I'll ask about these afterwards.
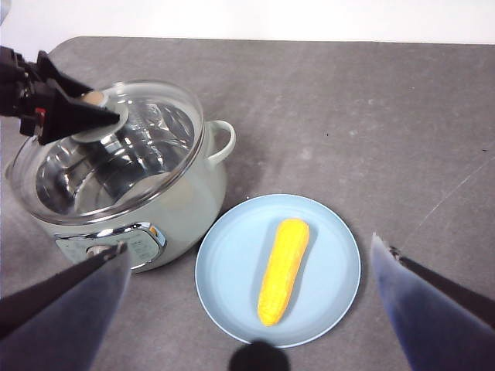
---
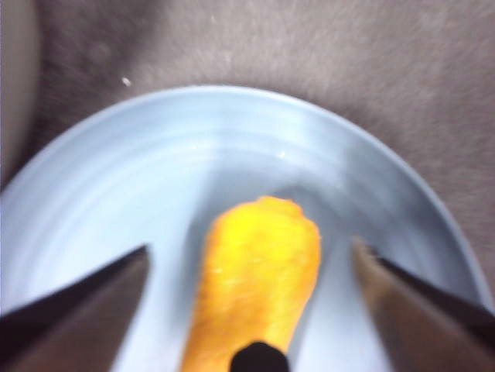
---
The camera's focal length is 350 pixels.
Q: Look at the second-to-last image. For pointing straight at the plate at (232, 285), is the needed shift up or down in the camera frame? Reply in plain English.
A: Down from the camera's view.
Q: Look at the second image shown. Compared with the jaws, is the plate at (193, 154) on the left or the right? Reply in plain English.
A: Left.
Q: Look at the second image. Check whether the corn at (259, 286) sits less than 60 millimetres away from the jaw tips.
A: Yes
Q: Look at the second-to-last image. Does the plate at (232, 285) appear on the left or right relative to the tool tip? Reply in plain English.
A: Left, I think.
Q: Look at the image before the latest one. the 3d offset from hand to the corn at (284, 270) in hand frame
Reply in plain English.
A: 35 millimetres right, 163 millimetres down and 220 millimetres forward, relative to the hand.
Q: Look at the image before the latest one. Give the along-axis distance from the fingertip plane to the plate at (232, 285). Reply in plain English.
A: 241 millimetres along the approach axis.
